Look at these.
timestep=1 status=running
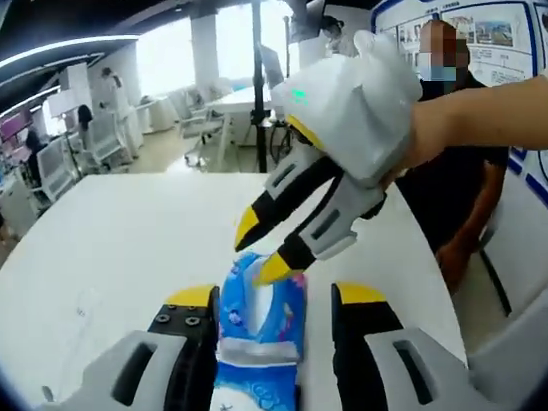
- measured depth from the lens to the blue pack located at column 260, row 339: 0.181 m.
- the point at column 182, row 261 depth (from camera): 0.328 m.
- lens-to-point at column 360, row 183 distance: 0.125 m.
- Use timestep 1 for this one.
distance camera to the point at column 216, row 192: 0.497 m.
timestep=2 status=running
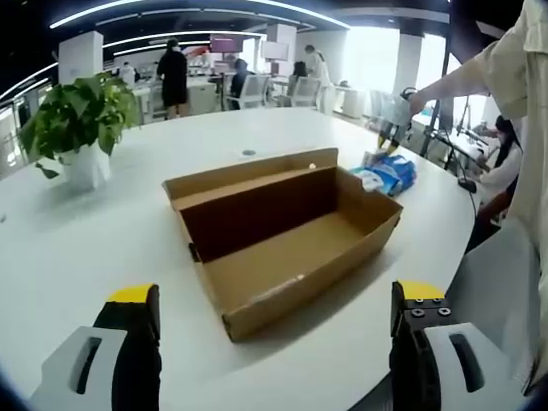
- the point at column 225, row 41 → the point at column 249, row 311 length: 3.541 m.
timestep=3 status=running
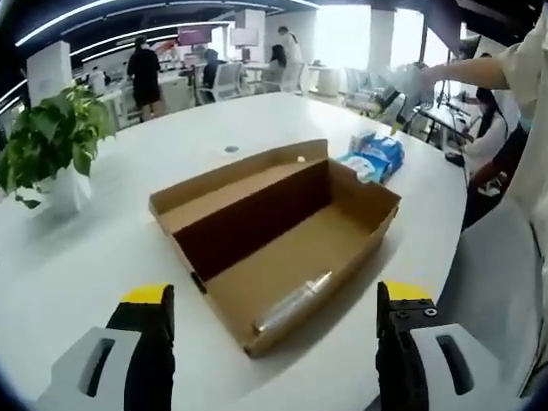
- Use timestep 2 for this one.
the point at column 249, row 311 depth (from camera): 0.169 m.
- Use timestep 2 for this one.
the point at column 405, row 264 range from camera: 0.304 m.
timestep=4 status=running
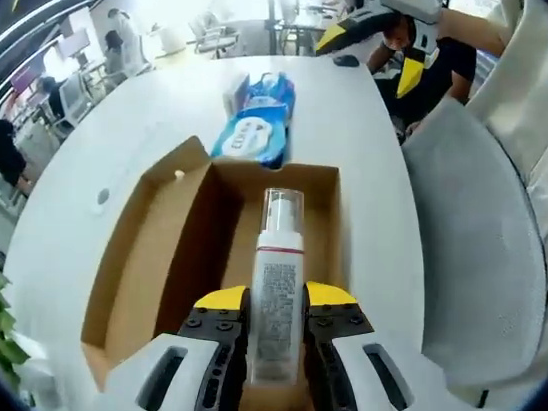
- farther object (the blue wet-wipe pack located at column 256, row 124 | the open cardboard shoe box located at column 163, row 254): The blue wet-wipe pack.
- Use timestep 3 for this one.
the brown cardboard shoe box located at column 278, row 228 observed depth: 0.349 m.
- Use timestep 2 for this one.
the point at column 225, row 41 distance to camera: 2.464 m.
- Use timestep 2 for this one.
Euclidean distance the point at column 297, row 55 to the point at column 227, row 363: 7.091 m.
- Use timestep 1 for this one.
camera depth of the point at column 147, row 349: 0.052 m.
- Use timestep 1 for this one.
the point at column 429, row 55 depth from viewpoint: 1.712 m.
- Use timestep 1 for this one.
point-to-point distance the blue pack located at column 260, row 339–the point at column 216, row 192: 0.378 m.
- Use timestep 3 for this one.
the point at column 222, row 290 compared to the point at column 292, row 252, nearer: The point at column 222, row 290.
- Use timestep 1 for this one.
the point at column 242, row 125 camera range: 2.297 m.
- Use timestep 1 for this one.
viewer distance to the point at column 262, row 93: 0.690 m.
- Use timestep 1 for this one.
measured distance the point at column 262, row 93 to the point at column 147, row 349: 0.785 m.
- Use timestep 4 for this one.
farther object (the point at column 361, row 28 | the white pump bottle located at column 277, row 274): The point at column 361, row 28.
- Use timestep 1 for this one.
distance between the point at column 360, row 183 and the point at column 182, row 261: 0.312 m.
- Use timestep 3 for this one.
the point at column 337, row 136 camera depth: 0.674 m.
